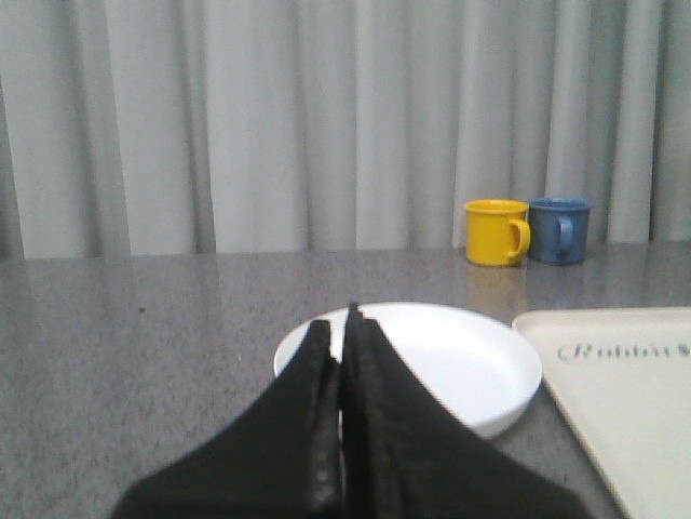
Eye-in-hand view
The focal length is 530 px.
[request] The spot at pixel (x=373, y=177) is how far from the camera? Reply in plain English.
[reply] The distance from the camera to the spot at pixel (x=373, y=177) is 71.4 centimeters.
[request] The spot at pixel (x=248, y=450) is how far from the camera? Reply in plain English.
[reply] The distance from the camera to the spot at pixel (x=248, y=450) is 6.7 centimeters.
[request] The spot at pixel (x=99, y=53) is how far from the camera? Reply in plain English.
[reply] The distance from the camera to the spot at pixel (x=99, y=53) is 68.9 centimeters.
